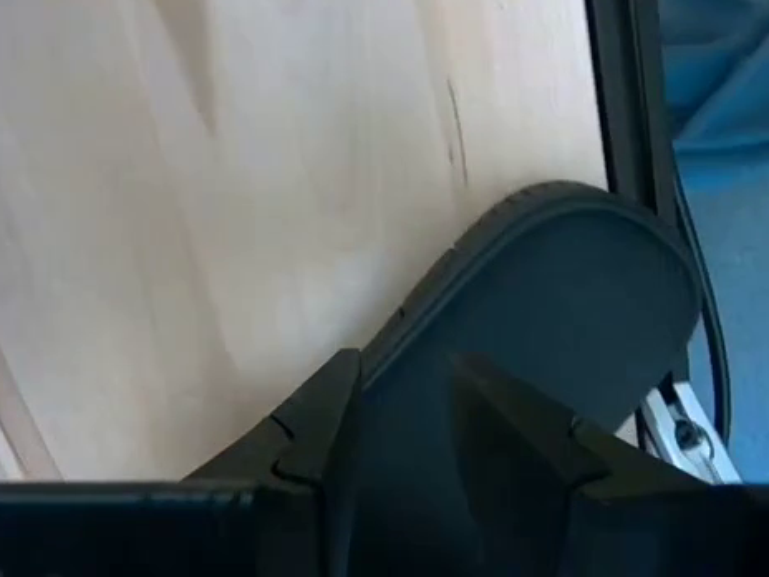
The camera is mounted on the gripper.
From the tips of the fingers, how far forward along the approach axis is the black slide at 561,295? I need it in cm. 6.0 centimetres
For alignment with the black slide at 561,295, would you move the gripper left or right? Right
